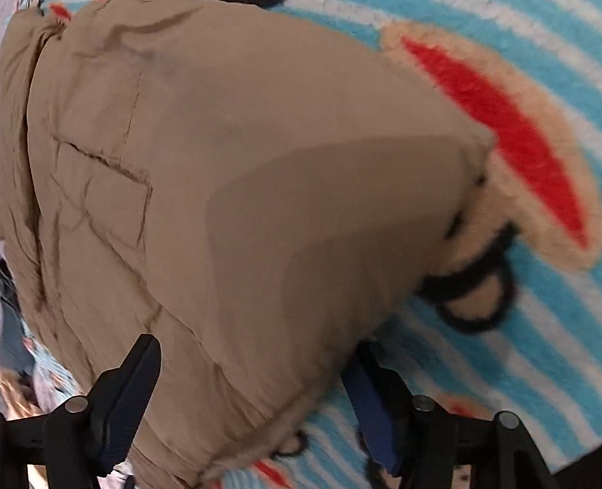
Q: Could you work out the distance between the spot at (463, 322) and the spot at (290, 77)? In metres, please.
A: About 0.086 metres
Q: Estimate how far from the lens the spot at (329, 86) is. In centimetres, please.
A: About 7.7 centimetres
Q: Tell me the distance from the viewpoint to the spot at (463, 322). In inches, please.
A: About 3.4 inches
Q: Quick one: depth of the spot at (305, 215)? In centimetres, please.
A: About 8.7 centimetres
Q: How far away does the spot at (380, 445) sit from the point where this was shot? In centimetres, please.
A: About 6.8 centimetres
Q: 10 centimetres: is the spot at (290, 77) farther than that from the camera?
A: No
